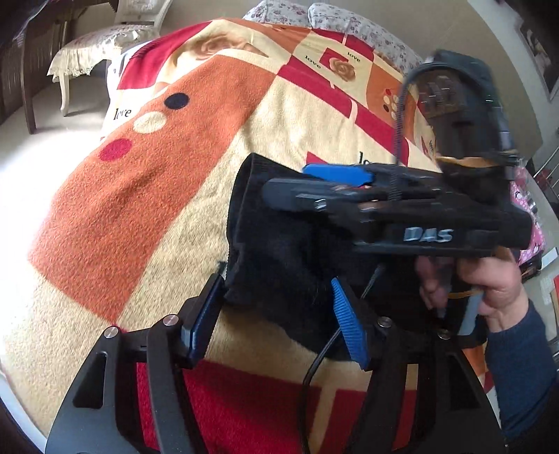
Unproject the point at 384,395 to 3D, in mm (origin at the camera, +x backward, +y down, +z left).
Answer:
(-42, 49, -31)

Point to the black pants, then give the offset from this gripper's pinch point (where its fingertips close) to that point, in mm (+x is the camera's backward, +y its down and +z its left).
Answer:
(279,251), offset (10, -21, -2)

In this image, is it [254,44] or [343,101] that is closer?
[343,101]

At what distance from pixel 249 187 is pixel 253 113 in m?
0.149

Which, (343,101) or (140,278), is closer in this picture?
(140,278)

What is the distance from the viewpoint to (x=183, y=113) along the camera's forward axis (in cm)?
19.2

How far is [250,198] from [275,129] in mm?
146

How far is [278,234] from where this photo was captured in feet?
0.416

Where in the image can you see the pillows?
[335, 21]

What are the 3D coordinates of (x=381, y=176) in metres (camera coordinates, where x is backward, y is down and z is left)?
(-0.158, -0.043, -0.086)

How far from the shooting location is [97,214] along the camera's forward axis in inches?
4.19

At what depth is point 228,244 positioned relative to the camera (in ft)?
0.459

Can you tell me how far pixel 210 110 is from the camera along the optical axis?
0.208 meters

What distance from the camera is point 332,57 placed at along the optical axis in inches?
21.08

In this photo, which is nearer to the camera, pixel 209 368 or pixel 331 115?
pixel 209 368

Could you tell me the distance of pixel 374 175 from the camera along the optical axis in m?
0.162

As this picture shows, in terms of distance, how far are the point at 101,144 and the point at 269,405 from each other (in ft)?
0.778

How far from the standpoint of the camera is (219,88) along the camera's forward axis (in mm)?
223

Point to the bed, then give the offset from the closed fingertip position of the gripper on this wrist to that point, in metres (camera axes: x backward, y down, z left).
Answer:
[146, 195], offset (-0.001, -0.058, 0.091)

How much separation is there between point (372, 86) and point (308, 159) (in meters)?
0.612
